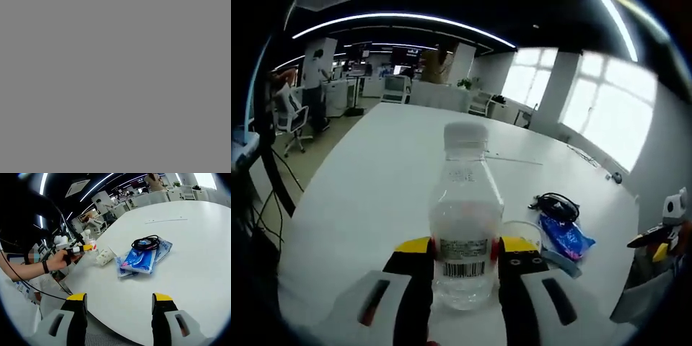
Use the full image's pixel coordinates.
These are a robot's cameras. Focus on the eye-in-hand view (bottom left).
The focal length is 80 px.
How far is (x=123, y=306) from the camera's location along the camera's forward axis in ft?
0.644

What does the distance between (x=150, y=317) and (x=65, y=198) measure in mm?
4787

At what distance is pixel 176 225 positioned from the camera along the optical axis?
0.964 ft

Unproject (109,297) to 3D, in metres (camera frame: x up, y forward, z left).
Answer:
(-0.123, 0.240, 0.018)

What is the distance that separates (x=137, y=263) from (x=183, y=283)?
0.149 metres

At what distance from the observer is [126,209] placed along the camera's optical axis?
3.423 metres

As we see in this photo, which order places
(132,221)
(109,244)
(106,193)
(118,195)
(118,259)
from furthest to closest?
(106,193)
(118,195)
(132,221)
(109,244)
(118,259)

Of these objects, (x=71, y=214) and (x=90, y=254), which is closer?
(x=90, y=254)

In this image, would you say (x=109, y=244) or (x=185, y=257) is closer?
(x=185, y=257)

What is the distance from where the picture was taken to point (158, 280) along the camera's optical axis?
0.195 m

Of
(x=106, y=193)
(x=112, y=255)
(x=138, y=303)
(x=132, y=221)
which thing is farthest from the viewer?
(x=106, y=193)

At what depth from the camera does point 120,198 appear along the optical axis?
2.931 meters

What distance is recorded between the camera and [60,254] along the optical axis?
303 mm

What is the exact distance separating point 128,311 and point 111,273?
0.165 meters

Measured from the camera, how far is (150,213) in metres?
0.570

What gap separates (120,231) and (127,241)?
199 mm

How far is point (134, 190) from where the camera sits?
385.5 cm

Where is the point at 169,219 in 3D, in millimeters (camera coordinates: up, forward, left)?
(240, 360, -323)

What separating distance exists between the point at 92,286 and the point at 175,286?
1.002 ft

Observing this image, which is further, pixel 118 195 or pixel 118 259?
pixel 118 195

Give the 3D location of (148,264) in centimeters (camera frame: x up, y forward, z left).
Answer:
(-1.7, 22.5, -9.9)

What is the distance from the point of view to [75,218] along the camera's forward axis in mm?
4266
